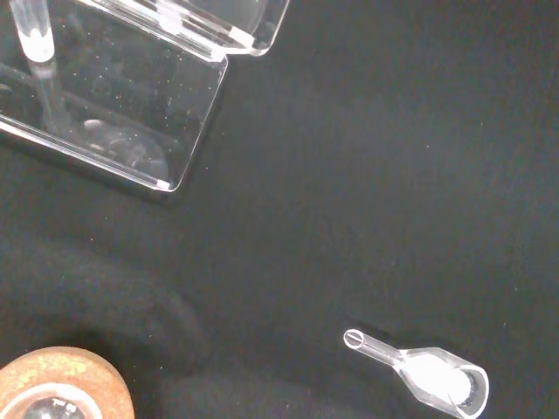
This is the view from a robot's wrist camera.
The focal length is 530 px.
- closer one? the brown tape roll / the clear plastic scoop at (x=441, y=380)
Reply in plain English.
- Closer: the brown tape roll
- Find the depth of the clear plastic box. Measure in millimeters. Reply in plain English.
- Estimated at 317 mm.
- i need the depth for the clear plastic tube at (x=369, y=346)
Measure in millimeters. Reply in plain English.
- Approximately 342 mm.
